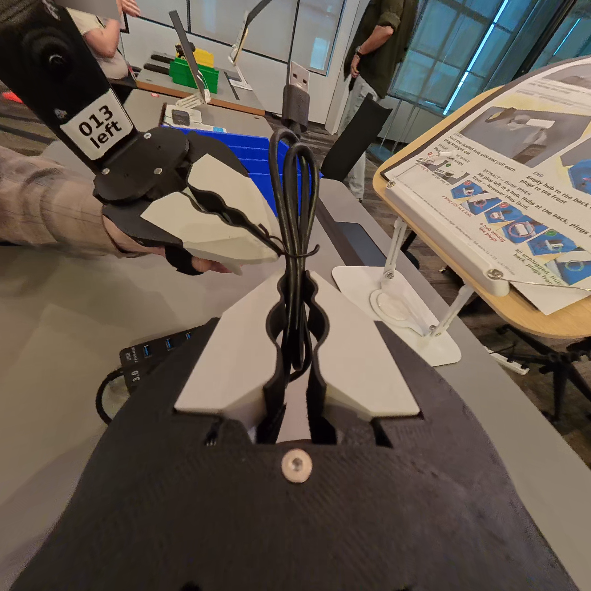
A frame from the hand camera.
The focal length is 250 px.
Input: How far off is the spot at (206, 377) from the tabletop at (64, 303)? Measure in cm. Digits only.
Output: 34.4
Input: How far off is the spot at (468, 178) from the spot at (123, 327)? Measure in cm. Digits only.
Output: 47.0
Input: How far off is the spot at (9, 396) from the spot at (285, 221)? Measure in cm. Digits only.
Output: 30.7
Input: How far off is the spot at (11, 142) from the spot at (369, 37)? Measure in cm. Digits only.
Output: 298.4
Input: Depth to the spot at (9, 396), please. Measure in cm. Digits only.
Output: 22.7
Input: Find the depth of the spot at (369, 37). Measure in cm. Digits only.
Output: 198.9
